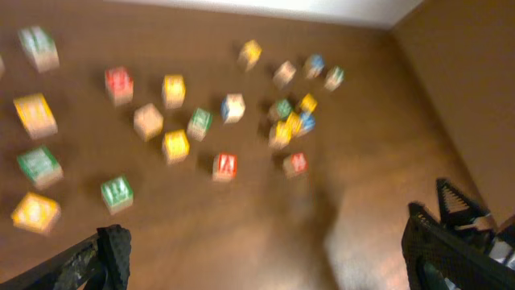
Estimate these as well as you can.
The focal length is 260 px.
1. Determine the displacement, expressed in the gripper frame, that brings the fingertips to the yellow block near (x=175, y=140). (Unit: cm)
Go 12.4cm left, 9.7cm down and 29.1cm forward.
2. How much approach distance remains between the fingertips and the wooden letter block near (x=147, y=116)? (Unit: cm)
30.0cm ahead.
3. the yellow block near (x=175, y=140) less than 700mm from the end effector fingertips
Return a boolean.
true
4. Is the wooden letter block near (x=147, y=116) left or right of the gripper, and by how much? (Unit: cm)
About 16.5cm left.
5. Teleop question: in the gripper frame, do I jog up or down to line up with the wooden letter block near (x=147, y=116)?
You'd move down.
